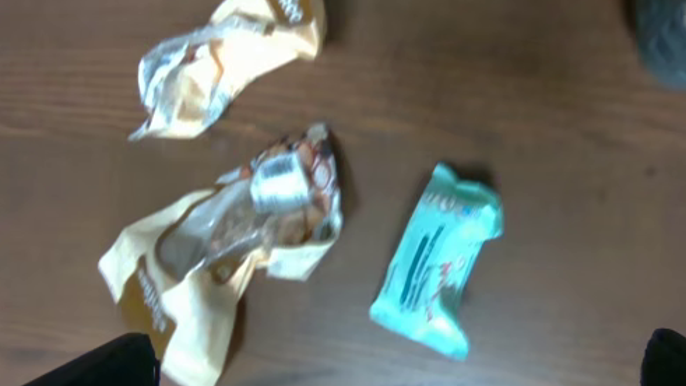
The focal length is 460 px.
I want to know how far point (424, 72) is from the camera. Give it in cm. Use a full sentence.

Point (424, 72) has a depth from the camera of 36.2 cm.

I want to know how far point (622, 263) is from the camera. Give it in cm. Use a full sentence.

Point (622, 263) has a depth from the camera of 31.6 cm.

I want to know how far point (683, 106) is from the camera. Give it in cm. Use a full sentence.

Point (683, 106) has a depth from the camera of 31.9 cm.

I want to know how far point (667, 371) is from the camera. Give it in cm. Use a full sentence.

Point (667, 371) has a depth from the camera of 7.9 cm.

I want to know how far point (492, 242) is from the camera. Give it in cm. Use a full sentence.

Point (492, 242) has a depth from the camera of 33.6 cm.

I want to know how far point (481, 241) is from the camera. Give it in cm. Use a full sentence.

Point (481, 241) has a depth from the camera of 30.9 cm.

